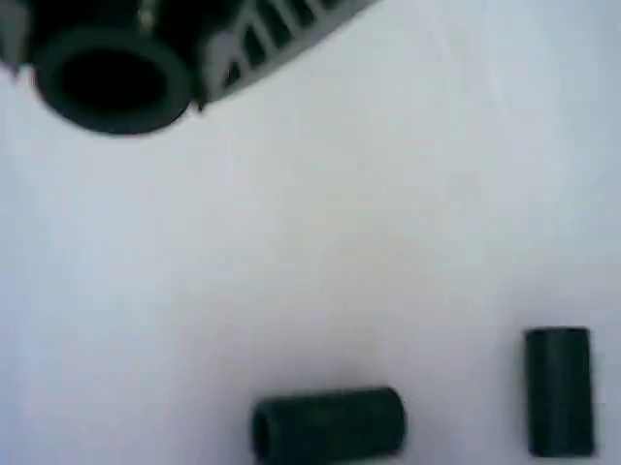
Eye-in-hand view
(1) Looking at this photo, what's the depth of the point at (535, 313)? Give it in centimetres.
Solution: 23.7 centimeters
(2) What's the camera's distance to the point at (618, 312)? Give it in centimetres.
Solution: 22.8 centimeters
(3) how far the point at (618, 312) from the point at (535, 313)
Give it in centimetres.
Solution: 4.0 centimeters
